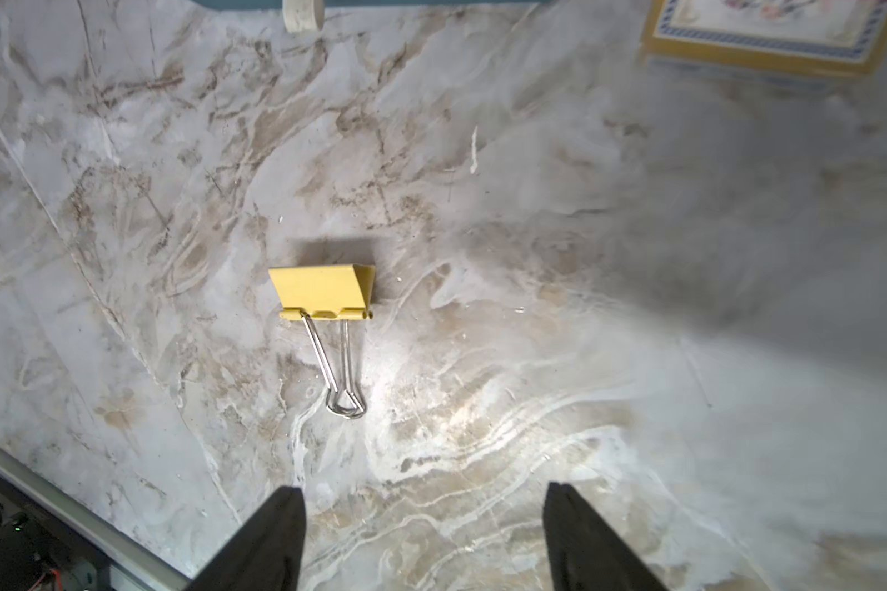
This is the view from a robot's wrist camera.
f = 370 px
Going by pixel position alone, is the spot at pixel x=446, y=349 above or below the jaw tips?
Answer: Above.
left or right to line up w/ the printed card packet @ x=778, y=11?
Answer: Right.
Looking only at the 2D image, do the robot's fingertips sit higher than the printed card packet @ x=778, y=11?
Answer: No.
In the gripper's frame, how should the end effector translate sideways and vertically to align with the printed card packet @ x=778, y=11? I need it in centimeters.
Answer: 9.8 centimeters to the right, 10.7 centimeters up.
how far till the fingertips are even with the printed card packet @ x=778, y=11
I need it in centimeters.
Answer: About 6.4 centimeters.
